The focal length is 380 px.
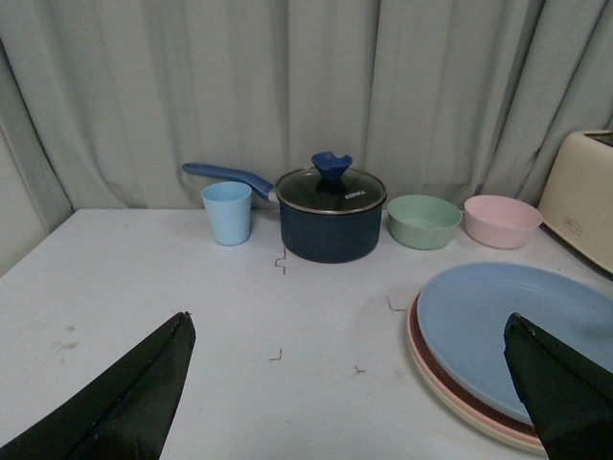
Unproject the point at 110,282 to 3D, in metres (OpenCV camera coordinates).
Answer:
(-0.273, 0.065, 0.530)

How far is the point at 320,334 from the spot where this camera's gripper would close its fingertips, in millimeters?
355

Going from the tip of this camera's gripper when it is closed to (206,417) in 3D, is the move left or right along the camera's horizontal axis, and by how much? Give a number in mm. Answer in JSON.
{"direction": "left", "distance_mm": 102}

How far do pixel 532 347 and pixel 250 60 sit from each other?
55.3 centimetres

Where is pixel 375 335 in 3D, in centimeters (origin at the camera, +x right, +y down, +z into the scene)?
(8.0, 11.6, 44.1)

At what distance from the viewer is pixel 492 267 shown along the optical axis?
0.475 meters

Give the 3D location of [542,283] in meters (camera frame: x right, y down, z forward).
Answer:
(0.286, 0.058, 0.460)

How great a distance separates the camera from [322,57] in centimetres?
54.1

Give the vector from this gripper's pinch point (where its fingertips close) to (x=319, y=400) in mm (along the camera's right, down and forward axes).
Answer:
(4, 138, 267)

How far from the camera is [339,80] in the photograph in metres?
0.562

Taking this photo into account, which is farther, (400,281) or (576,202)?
(576,202)

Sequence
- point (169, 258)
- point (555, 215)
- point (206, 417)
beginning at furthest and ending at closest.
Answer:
point (555, 215)
point (169, 258)
point (206, 417)

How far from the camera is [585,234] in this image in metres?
0.563

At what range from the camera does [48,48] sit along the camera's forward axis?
528 millimetres

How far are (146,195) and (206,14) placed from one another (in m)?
0.323

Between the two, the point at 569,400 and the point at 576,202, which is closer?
the point at 569,400

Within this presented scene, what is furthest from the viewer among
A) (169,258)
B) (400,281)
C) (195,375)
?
(169,258)

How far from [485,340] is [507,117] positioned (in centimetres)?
38.1

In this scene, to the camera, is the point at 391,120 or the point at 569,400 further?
the point at 391,120

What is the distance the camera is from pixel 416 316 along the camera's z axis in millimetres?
435

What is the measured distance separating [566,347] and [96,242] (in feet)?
2.168

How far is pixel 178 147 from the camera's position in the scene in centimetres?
62.8

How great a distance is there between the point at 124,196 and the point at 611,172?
30.36 inches

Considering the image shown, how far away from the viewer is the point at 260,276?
54.2 cm

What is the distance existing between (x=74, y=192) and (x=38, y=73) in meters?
0.209

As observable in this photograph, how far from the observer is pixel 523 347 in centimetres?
9.2

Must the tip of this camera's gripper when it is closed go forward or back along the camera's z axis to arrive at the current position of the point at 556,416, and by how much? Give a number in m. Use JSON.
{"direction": "back", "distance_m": 0.020}
